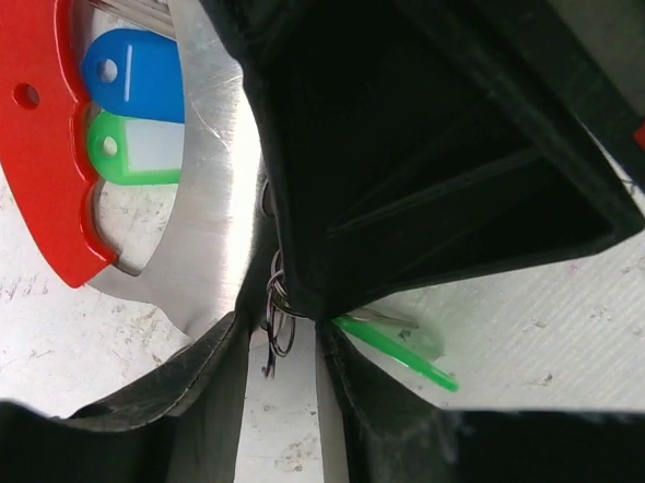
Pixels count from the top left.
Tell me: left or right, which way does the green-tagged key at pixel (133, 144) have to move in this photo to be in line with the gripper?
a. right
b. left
a
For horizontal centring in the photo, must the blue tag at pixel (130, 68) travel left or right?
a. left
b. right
b
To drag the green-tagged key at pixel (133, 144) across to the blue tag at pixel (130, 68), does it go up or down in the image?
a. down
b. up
b
